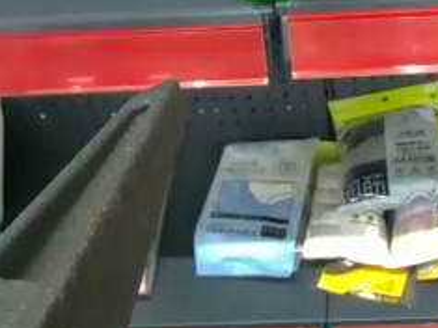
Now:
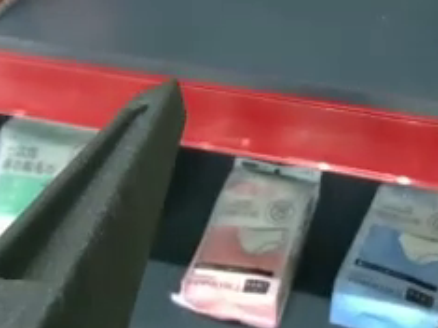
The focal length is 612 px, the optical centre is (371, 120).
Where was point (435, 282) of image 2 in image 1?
[286, 216]
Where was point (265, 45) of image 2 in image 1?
out of view
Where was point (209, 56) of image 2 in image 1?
[1, 13]
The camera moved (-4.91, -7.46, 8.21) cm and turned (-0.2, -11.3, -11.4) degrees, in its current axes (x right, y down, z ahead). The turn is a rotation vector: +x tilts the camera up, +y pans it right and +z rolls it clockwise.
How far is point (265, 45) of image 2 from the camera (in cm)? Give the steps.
Same point in image 1: out of view, so can't triangulate
Estimated depth ≈ 36.6 cm
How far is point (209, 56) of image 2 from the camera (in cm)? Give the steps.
Same point in image 1: (1, 13)
Lens distortion: too large to triangulate
Estimated depth ≈ 36.1 cm
